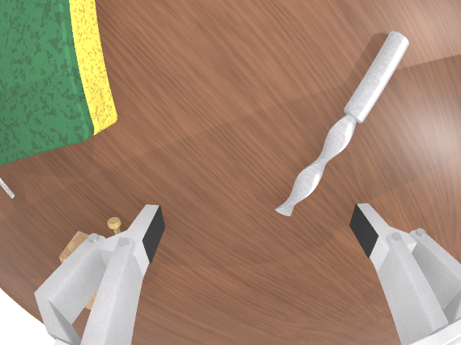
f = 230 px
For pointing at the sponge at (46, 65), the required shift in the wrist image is up.
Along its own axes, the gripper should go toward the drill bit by 0.035m right and 0.054m up.
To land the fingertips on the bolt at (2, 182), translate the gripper 0.183m left, 0.014m up and 0.001m back.
